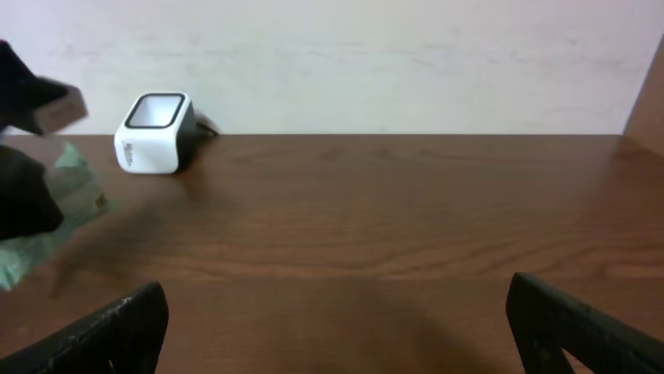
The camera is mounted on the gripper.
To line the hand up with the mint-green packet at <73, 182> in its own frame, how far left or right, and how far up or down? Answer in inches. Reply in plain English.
In the gripper's own frame, pointing the fingers straight at the mint-green packet at <73, 182> calls for a shift of 9.0 inches left and 1.9 inches down.
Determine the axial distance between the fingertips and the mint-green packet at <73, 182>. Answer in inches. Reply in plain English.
The fingertips would come level with the mint-green packet at <73, 182> after a forward move of 7.8 inches.
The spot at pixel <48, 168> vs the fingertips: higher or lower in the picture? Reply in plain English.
In the picture, the spot at pixel <48, 168> appears higher than the fingertips.
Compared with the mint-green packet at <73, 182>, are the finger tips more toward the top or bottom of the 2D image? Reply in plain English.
The finger tips are closer to the bottom edge than the mint-green packet at <73, 182>.
